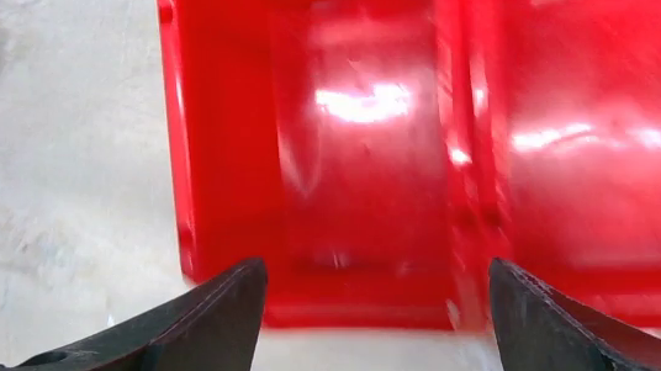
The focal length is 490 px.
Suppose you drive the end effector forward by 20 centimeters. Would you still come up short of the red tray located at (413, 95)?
no
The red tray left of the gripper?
no
